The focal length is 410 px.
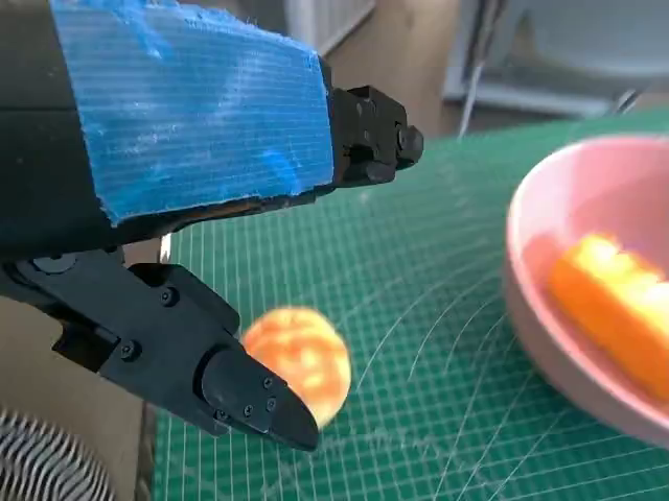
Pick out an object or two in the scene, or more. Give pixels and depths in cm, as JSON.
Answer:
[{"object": "pink round plastic bowl", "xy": [537, 304], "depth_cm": 20.0}]

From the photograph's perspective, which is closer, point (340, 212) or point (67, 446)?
point (67, 446)

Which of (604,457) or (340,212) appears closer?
(604,457)

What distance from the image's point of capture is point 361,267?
326mm

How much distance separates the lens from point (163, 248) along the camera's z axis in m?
0.34

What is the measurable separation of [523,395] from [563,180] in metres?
0.14

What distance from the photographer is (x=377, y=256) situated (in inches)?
13.02

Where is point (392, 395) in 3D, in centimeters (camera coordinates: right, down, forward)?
(3.9, 9.3, 26.9)

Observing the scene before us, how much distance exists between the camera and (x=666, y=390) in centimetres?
21.5

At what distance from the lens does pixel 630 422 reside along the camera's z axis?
187 millimetres

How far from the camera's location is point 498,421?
257mm

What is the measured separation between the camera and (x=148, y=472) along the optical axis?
24.7 cm

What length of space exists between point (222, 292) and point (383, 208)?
6.02 inches

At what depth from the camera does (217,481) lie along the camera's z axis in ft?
0.80

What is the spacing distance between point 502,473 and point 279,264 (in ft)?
0.68

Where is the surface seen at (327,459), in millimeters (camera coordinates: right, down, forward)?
(-3, 126, 248)

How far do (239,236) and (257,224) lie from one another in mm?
18
